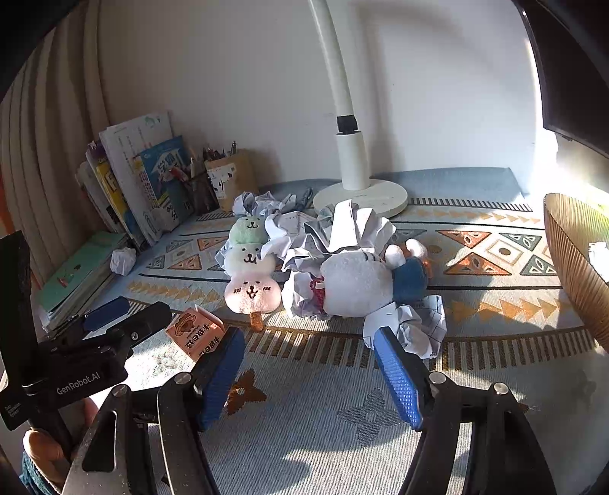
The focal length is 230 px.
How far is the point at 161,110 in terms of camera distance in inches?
16.11

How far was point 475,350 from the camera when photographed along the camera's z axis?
0.464 feet

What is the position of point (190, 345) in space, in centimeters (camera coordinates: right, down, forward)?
(-10.4, 6.7, 18.3)

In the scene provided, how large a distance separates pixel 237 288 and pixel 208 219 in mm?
330

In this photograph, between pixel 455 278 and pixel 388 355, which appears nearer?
pixel 388 355

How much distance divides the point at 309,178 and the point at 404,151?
0.684 ft

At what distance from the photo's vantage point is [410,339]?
0.130 metres

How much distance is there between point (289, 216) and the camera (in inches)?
8.93

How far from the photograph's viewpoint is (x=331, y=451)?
11.5 cm

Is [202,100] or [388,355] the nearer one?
[388,355]

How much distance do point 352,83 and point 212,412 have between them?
18.81 inches

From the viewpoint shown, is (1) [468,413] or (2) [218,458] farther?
(2) [218,458]

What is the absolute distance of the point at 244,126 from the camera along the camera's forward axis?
0.429 metres

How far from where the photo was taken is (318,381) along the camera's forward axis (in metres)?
0.159

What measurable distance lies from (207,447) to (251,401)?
5.3 cm

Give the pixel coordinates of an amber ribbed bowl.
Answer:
[575, 259]

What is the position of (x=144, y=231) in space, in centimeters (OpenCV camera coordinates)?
(-36.5, -8.7, 43.2)

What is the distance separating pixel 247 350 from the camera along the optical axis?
0.635 ft
